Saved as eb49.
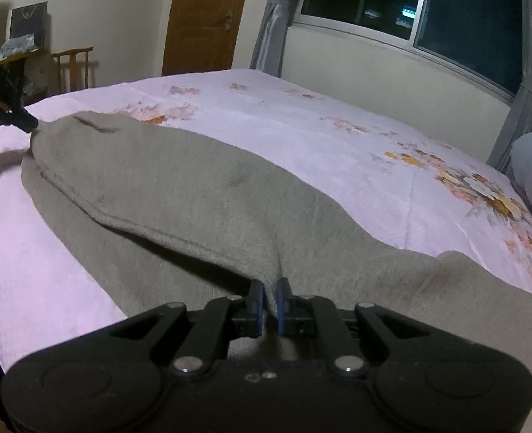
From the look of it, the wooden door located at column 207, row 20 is 176.1 cm from the camera.
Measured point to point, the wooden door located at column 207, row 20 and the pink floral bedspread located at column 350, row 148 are 201.0 cm apart.
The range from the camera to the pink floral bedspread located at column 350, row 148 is 53.7 cm.
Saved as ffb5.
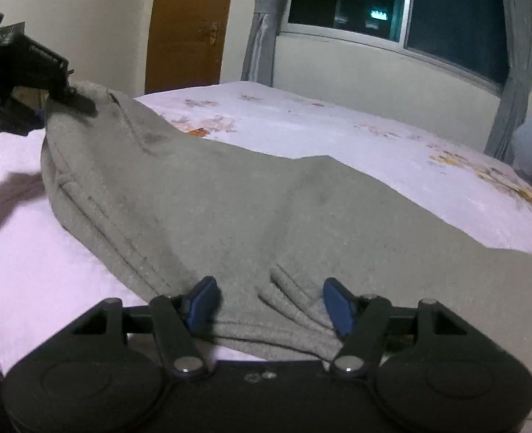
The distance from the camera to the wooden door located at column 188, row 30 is 173.6 cm.
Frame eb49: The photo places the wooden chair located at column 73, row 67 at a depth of 143.3 cm.
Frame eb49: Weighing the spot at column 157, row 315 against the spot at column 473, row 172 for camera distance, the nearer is the spot at column 157, row 315.
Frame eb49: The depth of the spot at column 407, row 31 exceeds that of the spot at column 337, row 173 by 83.2 cm.
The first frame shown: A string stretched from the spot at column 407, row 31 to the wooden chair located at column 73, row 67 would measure 233.1 cm.
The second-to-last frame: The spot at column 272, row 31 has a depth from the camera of 146.8 cm.
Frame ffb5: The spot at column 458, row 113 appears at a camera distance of 130.4 cm.
